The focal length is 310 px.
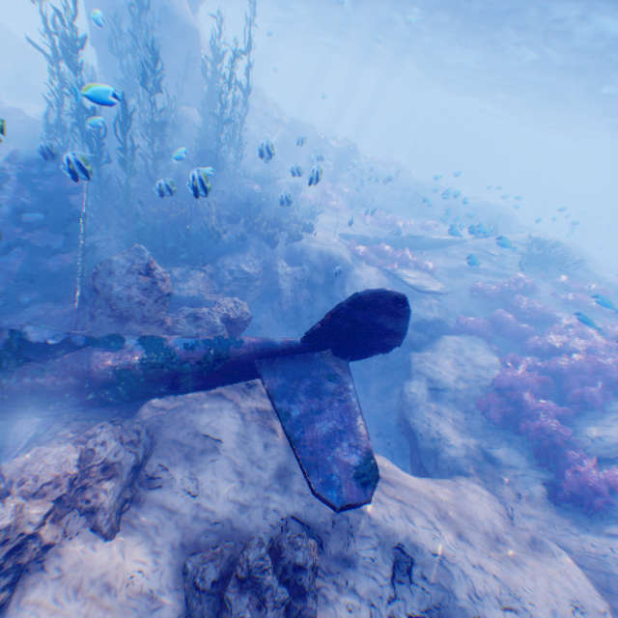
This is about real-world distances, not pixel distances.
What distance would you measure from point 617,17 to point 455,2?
813cm

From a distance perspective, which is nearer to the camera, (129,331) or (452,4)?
(129,331)

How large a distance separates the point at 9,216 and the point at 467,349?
15039 millimetres

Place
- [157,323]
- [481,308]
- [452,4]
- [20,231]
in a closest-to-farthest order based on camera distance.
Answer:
[157,323], [20,231], [481,308], [452,4]

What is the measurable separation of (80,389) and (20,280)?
386 cm

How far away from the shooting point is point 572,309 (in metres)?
14.7

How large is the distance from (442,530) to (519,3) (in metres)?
23.6

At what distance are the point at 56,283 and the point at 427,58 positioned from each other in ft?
130

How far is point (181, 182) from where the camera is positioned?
586 inches

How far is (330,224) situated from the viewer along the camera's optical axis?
1966cm

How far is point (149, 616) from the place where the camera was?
11.3 feet

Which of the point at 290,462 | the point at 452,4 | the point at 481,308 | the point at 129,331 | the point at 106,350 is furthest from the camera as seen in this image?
the point at 452,4

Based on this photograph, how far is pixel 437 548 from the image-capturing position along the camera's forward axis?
459 cm

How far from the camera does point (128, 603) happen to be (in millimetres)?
3480

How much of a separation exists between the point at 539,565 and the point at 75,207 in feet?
40.3

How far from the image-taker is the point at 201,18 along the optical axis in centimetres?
5778

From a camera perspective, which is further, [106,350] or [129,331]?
[129,331]

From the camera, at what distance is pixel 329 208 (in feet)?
69.9

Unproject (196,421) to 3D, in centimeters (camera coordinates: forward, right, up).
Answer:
(545, -199, -199)

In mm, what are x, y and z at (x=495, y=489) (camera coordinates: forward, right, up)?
(7707, 4660, -4492)

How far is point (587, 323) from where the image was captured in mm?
8586

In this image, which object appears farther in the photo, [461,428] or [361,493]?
[461,428]

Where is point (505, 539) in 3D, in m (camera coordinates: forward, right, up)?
(5.46, 3.47, -4.07)
